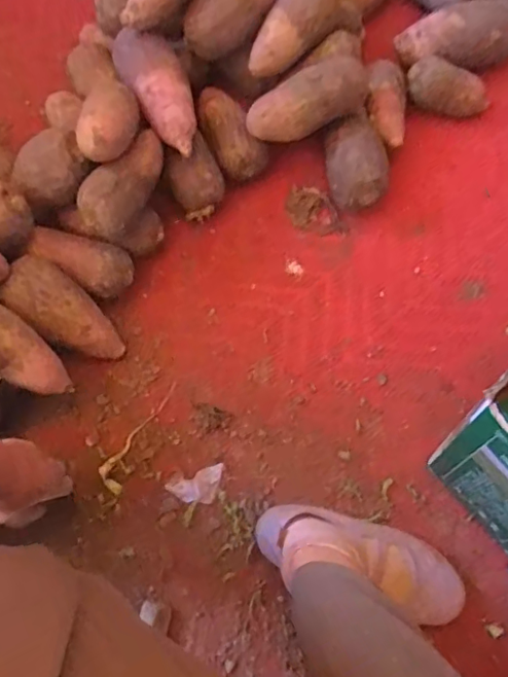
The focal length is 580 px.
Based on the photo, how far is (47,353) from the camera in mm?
622

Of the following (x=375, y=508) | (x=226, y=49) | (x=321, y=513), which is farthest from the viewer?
(x=226, y=49)

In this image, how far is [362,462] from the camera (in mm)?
687

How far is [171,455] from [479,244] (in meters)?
0.477

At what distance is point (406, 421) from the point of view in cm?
69.4

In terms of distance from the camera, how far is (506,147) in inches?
31.71

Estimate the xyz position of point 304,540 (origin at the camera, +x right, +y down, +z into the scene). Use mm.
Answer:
(50, 199, 556)

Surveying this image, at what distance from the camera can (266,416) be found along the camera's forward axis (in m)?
0.704

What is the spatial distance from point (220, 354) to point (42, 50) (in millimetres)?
499

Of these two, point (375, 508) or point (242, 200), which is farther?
point (242, 200)

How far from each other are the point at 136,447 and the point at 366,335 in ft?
1.043

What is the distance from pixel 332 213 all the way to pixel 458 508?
40.1cm

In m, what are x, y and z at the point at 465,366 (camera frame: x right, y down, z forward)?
(0.258, 0.035, 0.709)

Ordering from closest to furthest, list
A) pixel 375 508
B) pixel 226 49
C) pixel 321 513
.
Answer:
pixel 321 513, pixel 375 508, pixel 226 49

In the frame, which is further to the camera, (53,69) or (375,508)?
(53,69)

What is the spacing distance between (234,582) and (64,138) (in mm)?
541

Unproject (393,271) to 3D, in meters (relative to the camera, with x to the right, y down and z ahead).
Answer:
(0.179, -0.086, 0.753)

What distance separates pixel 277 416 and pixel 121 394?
0.635ft

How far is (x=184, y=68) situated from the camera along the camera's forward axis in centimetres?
75.0

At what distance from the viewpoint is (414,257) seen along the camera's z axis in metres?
0.757

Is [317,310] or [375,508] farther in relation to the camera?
[317,310]

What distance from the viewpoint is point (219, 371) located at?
0.720 meters

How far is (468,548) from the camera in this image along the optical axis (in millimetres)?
656
